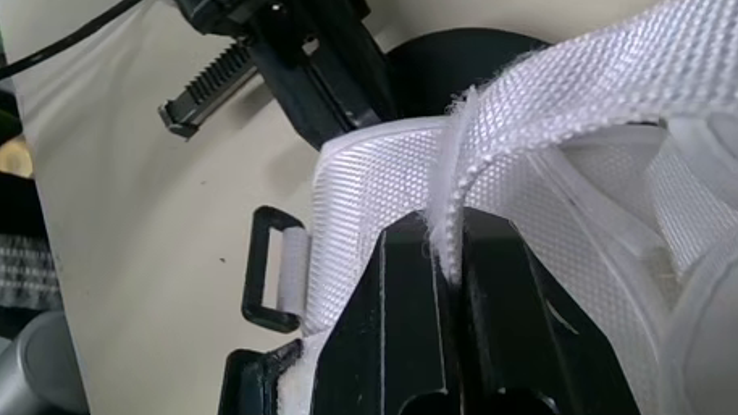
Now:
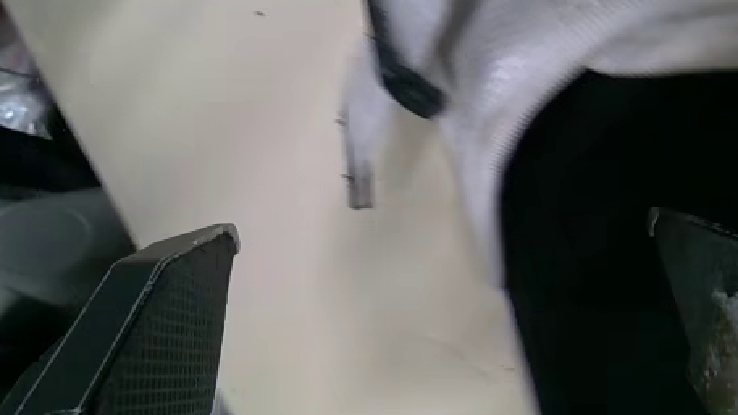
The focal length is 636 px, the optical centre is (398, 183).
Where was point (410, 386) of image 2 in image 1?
out of view
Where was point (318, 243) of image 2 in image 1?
out of view
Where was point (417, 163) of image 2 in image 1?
hidden
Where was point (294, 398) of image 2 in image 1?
out of view
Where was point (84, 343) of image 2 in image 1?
on the gripper
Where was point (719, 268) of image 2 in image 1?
on the gripper
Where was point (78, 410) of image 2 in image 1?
on the gripper
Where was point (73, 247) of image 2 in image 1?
hidden
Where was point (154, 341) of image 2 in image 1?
on the gripper
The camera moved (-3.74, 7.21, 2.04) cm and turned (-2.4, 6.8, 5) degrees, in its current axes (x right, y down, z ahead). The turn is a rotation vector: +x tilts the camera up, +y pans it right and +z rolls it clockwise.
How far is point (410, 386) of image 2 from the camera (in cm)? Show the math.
Match in image 1: out of view, so can't triangulate
Estimated depth ≈ 15.8 cm
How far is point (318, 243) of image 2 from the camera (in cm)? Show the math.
Match in image 1: out of view, so can't triangulate
Estimated depth ≈ 17.7 cm
